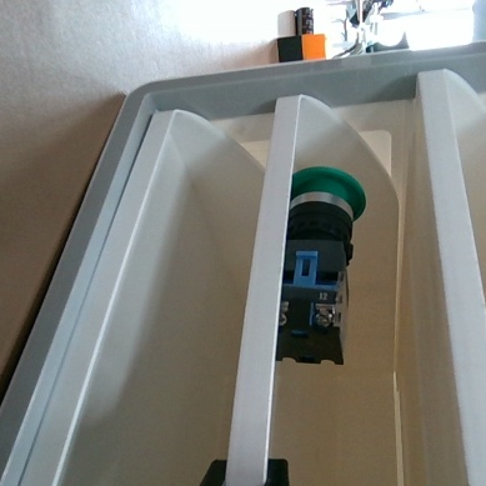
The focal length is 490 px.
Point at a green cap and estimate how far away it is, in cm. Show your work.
Location: (336, 181)
Opposite edges: (292, 177), (365, 200)
Size in pixels = sqrt((365 - 292)^2 + (200 - 177)^2) = 77 px
Real size ≈ 3.3 cm
Distance from the camera = focal length * real size / size in pixels = 490 * 3.3 / 77 = 21.0 cm
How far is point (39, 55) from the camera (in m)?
0.186
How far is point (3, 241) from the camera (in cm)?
16.9
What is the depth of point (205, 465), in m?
0.298
